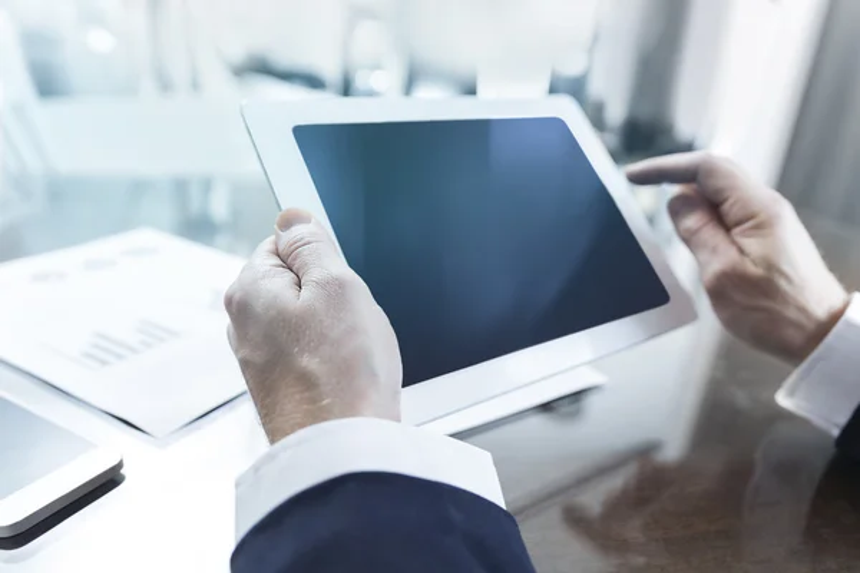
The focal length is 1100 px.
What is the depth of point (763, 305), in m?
0.665
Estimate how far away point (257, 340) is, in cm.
48.7
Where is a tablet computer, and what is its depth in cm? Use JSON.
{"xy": [475, 235], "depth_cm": 58.3}
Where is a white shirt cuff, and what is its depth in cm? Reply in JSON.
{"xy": [357, 456], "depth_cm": 44.1}
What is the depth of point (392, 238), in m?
0.553
